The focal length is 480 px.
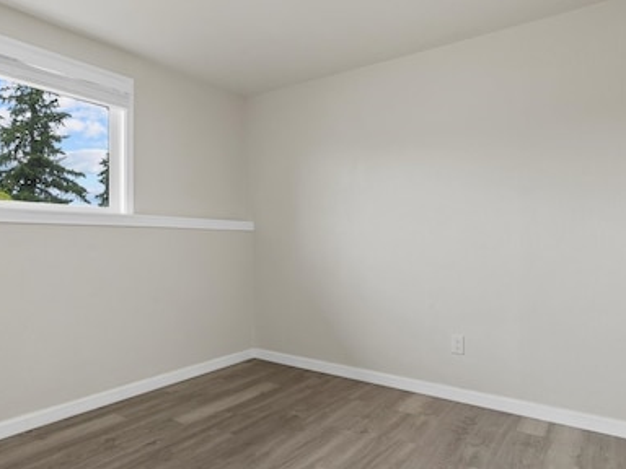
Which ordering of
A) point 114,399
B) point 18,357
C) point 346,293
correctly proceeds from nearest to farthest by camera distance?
point 18,357
point 114,399
point 346,293

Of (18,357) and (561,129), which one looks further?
(561,129)

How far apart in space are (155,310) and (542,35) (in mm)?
2909

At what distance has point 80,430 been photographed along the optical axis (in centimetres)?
239

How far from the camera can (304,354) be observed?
12.6ft

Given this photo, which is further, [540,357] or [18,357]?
[540,357]

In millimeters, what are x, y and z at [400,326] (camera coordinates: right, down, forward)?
(574, 638, 3390)

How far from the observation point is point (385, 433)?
8.51 ft

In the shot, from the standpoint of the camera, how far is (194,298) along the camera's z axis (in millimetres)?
3511

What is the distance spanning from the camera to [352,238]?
3600 millimetres

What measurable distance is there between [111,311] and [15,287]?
648 mm

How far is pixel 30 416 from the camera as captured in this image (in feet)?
7.76

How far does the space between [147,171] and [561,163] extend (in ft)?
8.31

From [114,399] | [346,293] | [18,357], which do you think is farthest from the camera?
[346,293]

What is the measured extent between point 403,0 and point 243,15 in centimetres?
86

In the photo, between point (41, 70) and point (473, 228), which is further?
point (473, 228)

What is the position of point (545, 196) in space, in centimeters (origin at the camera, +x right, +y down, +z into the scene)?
(128, -21, 293)

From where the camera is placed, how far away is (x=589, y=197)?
281 centimetres

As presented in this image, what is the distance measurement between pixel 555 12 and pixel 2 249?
3.26 meters

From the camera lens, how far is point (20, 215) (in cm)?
235

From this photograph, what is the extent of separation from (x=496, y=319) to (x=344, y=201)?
4.25 feet

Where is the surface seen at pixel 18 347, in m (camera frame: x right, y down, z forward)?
(-1.58, 0.61, 2.34)

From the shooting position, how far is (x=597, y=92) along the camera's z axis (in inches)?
111
